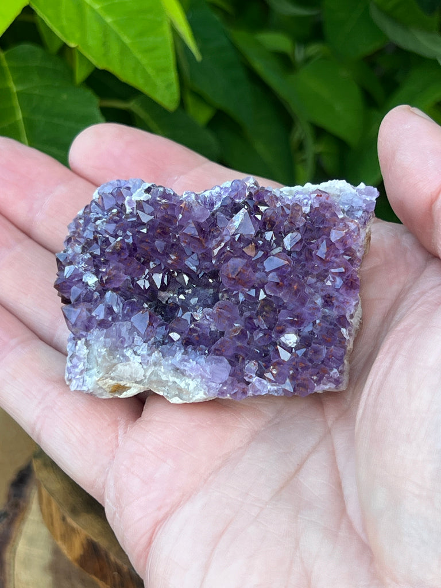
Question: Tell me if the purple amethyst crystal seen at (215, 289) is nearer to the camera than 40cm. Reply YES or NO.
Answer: YES.

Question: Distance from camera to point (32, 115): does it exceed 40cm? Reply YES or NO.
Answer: NO.

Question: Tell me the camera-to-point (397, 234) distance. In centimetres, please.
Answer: Approx. 25cm.

